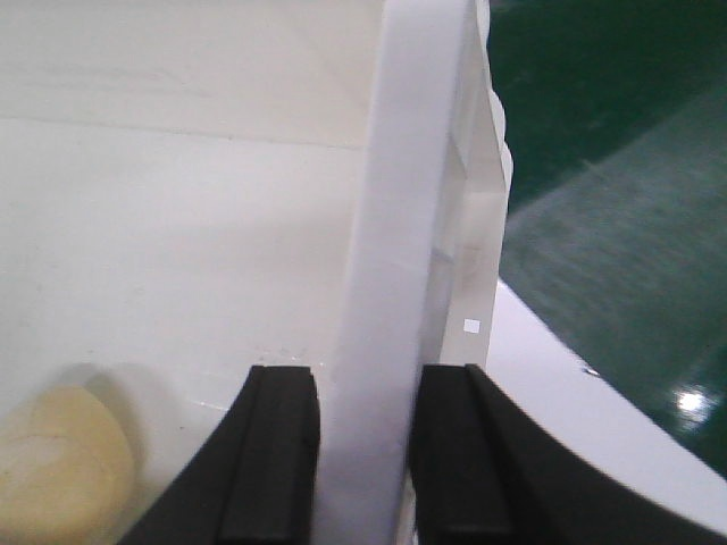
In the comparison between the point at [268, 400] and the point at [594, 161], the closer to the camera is the point at [268, 400].
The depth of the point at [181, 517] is 67 millimetres.
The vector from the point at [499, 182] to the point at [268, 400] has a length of 181 millimetres.
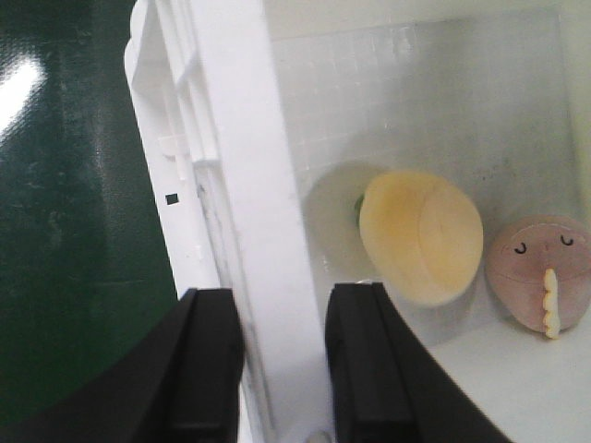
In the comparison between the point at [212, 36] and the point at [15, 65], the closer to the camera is the point at [212, 36].
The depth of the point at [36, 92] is 329 millimetres.
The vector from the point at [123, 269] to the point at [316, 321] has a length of 266 millimetres.
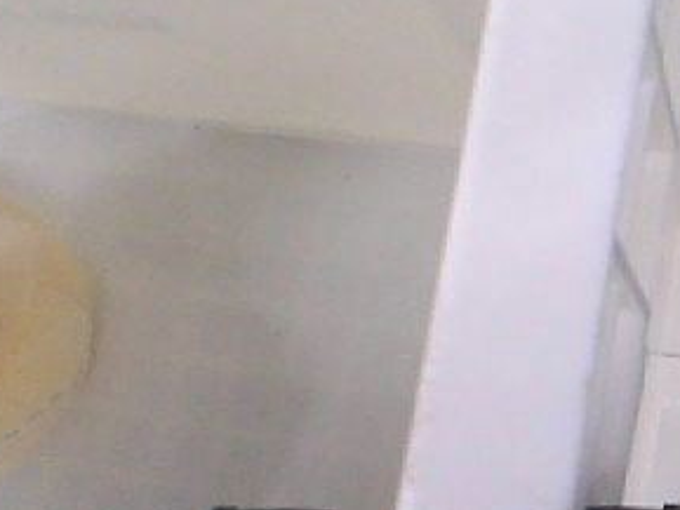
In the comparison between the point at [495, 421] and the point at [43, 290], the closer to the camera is the point at [495, 421].
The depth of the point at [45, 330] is 371 millimetres.
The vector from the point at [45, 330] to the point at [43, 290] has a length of 13 millimetres.
